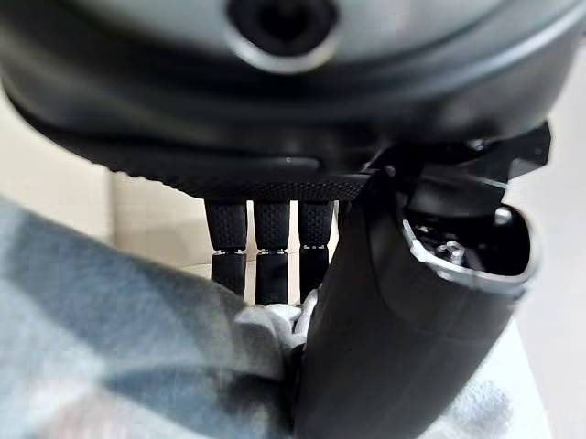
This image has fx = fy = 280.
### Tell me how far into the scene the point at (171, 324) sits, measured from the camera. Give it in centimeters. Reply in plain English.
The point at (171, 324) is at a depth of 7.5 cm.

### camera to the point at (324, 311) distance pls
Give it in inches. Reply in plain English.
The point at (324, 311) is at a depth of 3.1 in.

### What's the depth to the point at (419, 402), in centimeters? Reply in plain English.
From the lens, the point at (419, 402) is about 7.0 cm away.

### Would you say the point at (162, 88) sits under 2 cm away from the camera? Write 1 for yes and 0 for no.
0

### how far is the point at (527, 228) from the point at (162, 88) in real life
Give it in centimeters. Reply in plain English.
The actual distance between the point at (162, 88) and the point at (527, 228) is close to 7.8 cm.

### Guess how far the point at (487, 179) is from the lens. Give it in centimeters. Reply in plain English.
From where the picture was taken, the point at (487, 179) is about 6.0 cm away.

